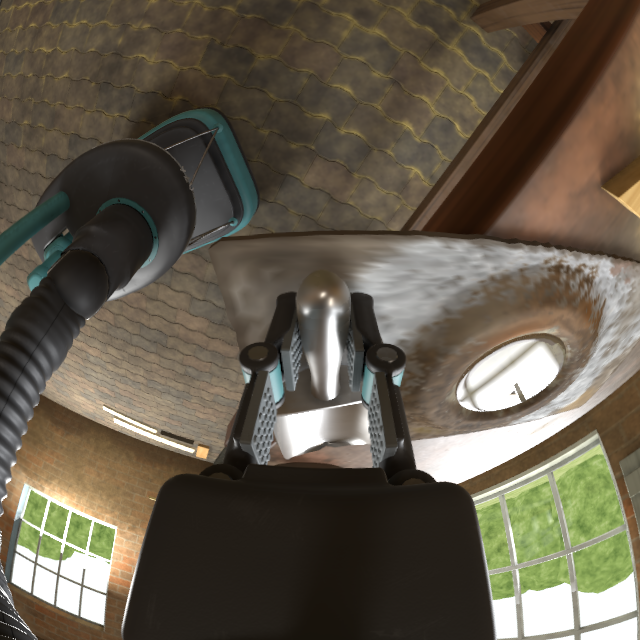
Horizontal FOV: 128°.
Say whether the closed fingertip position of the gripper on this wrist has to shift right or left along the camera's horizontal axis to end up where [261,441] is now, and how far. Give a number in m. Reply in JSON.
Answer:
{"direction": "left", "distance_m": 0.020}

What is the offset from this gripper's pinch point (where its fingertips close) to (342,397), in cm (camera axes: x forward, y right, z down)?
(3.0, 1.1, 4.2)

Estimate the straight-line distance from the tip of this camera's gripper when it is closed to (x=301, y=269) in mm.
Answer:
32

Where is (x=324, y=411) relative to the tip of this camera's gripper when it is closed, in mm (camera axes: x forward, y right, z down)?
(91, 2, 71)

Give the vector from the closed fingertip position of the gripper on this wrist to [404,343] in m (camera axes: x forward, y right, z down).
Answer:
(0.038, 0.051, 0.010)

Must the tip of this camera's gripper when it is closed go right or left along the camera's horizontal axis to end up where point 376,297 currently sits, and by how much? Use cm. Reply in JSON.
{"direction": "right", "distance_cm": 2.8}

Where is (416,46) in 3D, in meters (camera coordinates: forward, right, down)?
(0.525, 0.279, -0.790)

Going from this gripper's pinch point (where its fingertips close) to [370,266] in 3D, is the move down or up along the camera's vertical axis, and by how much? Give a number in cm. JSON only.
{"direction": "up", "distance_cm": 3.1}

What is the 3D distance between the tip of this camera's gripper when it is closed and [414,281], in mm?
53

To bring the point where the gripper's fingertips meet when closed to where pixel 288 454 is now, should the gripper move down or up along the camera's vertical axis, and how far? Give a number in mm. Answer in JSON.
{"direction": "down", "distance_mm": 111}

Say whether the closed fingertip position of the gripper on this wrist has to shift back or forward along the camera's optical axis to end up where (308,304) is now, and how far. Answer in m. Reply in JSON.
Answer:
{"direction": "back", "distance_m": 0.032}

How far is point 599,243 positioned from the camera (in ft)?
0.397

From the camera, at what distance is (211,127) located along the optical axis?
0.599 metres

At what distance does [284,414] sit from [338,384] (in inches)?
1.42

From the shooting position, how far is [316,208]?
914 mm

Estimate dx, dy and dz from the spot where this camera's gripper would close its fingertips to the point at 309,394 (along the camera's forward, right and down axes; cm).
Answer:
(3.3, -0.8, 4.0)

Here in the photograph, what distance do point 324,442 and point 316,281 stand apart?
8.67 inches

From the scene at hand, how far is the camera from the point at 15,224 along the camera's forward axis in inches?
11.61

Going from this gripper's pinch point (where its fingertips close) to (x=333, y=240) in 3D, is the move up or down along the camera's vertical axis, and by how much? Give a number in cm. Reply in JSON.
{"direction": "up", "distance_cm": 4.1}

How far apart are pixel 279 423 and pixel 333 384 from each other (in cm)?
5.8
